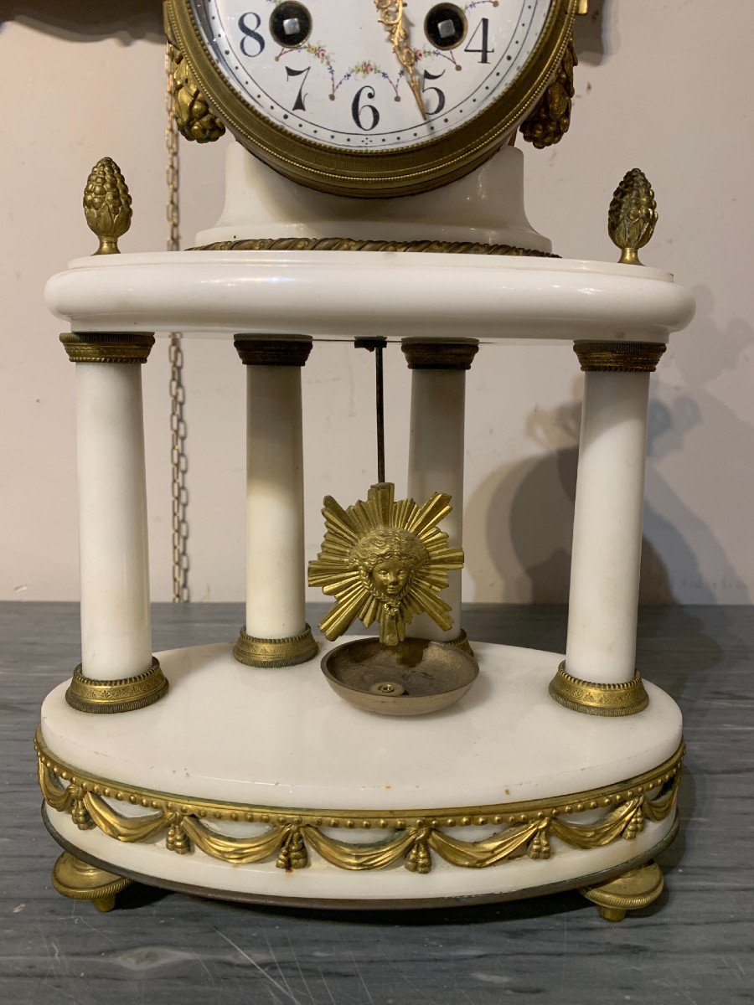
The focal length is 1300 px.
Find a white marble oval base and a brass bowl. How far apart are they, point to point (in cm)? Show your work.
White marble oval base: at (358, 769), depth: about 40.2 cm
Brass bowl: at (399, 674), depth: about 46.0 cm
Difference across the image: about 2.6 cm
Depth difference = 46.0 - 40.2 = 5.8 cm
Total distance = sqrt(difference across the image^2 + depth difference^2) = sqrt(2.6^2 + 5.8^2) = 6.4 cm
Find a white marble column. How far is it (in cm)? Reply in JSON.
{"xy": [112, 527], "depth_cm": 42.9}
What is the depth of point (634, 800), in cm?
41.0
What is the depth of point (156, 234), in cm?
67.2
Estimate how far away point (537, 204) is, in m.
0.671
